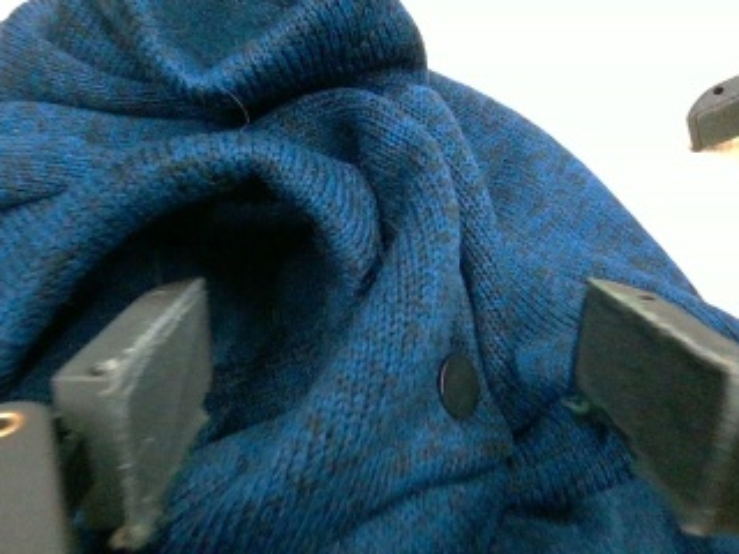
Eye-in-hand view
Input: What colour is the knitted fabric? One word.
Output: Blue
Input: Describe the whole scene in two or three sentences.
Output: A blue knitted garment with dark flecks lies bunched up in folds on a white surface. Worn grey gripper jaws are on the left and right, with a dark round button on the fabric between them. Part of another dark object shows at the right edge.
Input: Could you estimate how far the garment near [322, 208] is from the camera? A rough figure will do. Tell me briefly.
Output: Around 9cm.
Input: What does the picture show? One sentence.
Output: A crumpled blue knitted garment with a dark round button lies on a white surface between the jaws of a gripper.
